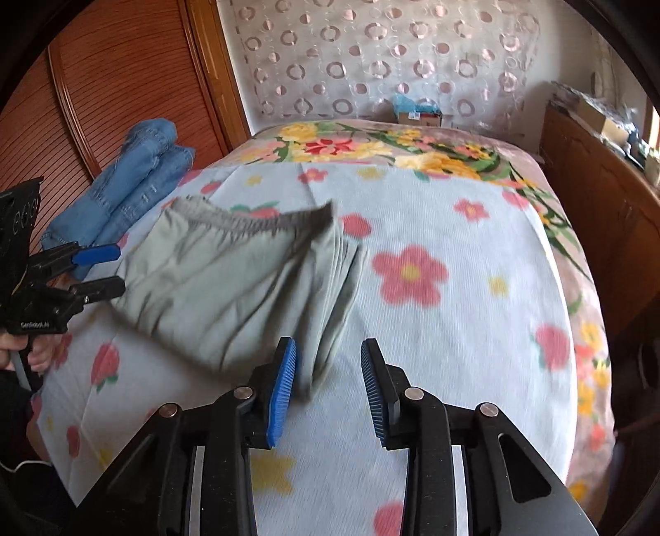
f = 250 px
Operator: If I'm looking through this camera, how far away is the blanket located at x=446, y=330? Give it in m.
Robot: 0.174 metres
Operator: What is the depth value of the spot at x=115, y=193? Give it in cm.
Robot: 24.9 centimetres
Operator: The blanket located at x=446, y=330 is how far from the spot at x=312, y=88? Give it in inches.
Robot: 80.0 inches
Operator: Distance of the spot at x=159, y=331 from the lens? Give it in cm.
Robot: 16.7 centimetres
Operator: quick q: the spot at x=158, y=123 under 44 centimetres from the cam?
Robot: yep
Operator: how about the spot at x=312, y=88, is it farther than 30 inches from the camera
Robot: yep
